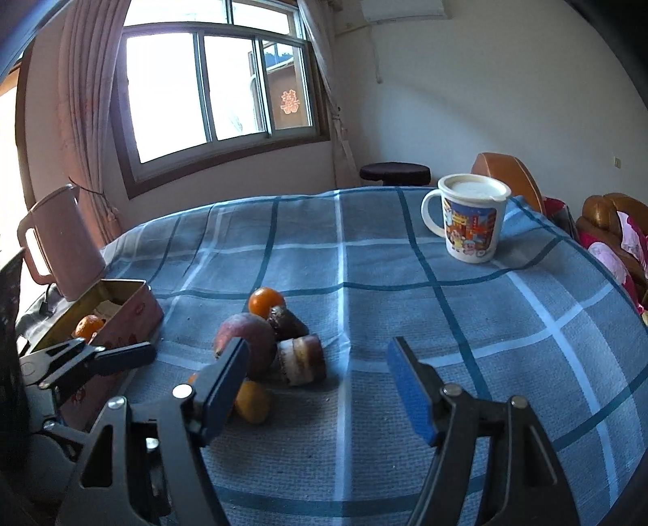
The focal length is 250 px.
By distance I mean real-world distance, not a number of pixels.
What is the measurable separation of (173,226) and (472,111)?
240.1cm

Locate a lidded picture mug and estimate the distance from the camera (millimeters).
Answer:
[472, 221], 242 millimeters

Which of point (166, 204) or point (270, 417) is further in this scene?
point (166, 204)

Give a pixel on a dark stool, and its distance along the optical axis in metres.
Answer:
(395, 172), 1.791 metres

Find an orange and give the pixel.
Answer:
[88, 327]

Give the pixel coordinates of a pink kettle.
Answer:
(61,247)

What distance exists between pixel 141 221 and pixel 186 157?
1.525 ft

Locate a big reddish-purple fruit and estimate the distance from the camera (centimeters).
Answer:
[258, 338], 16.4 centimeters

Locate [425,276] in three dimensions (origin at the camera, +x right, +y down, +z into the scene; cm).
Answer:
(12.7, 0.0, 26.8)

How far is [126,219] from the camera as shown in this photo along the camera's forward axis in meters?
0.942

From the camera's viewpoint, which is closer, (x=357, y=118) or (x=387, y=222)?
(x=387, y=222)

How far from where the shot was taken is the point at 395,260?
30.5 centimetres

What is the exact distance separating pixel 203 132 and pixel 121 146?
1.920 feet

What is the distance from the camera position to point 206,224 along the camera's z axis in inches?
16.17

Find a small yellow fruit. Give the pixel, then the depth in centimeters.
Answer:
(252, 401), 14.3 centimeters

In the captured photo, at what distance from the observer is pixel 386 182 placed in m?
1.879

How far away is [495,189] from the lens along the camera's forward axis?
9.49 inches

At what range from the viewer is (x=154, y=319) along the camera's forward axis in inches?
9.74

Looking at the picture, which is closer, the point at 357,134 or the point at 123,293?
the point at 123,293

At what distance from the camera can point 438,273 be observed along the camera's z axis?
26.9 cm

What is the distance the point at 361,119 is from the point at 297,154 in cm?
90.9

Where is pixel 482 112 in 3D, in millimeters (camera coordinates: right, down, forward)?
(1460, -1443, 1436)

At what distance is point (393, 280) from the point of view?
269mm
